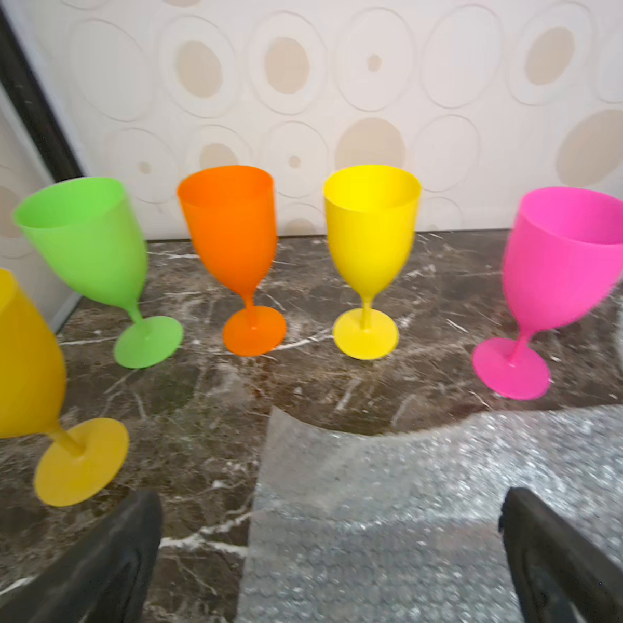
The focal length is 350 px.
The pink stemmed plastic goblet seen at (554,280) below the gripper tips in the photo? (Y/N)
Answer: N.
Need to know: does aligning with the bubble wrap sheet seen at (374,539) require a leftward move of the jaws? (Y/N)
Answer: N
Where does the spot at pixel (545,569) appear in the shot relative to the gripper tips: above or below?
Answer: In the shot, the spot at pixel (545,569) is below the gripper tips.
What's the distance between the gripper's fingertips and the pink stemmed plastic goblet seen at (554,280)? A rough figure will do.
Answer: Around 0.23 meters, I'd say.
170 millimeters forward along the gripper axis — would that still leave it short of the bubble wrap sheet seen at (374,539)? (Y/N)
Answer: N
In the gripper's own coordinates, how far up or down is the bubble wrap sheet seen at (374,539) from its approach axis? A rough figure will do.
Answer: Go 0.17 meters down.
